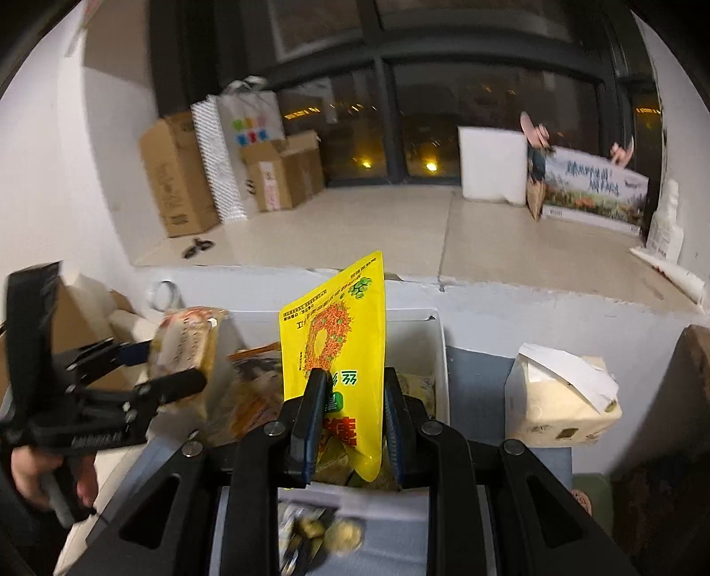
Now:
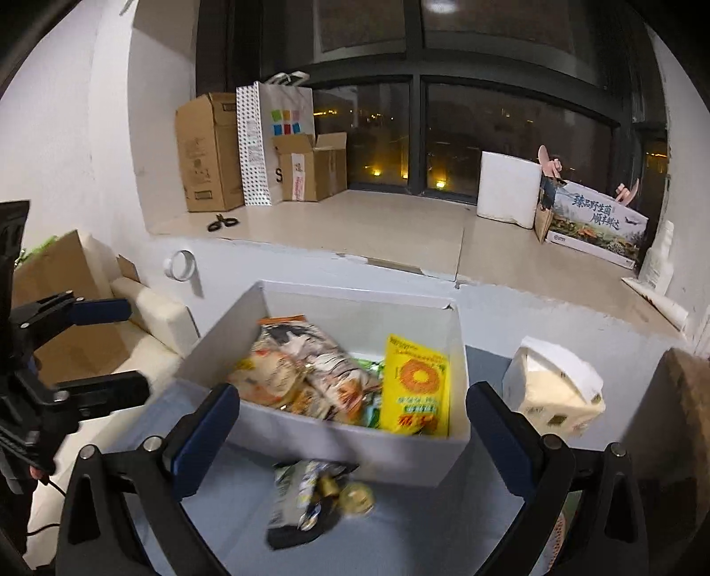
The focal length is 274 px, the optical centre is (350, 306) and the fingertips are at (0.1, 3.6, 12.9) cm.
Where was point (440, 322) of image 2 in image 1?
[423, 336]
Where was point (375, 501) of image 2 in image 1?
[365, 535]
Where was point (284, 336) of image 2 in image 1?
[252, 373]
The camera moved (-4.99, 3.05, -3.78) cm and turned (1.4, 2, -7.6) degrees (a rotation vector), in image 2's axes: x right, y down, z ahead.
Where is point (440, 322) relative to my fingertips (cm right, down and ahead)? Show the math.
Match in image 1: (423, 336)
Lens distortion: small
Corrected for the turn = (423, 336) rotated by (-1.4, -2, 7.6) degrees = (408, 351)
Parallax in x = 408 - 440 = -32 px
Pixels from centre = 408 - 350 = 58 px
Depth = (focal length * move right - pixels from centre * move ahead) / parallax = (274 * (-4.99) - 58 * (-3.78)) / (-32) = (-1367.26 - (-219.24)) / (-32) = -1148.02 / (-32) = 35.9 cm
Right of the camera: about 12.4 cm
Down from the camera: about 2.2 cm
Offset = (right, down, depth) - fingertips = (12.4, 2.2, 35.9) - (0.1, 3.6, 12.9) = (12.3, -1.4, 23.0) cm
Between the fingers? no
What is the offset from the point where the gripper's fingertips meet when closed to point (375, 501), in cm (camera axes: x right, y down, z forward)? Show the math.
Match in image 1: (365, 535)
Lens distortion: too large to triangulate
Depth by eye: about 23.6 cm
Right of the camera: about 2.7 cm
Down from the camera: about 20.9 cm
Offset = (right, down, depth) - fingertips = (2.7, 20.9, 23.6) - (0.1, 3.6, 12.9) = (2.6, 17.3, 10.7) cm
Between the fingers? no
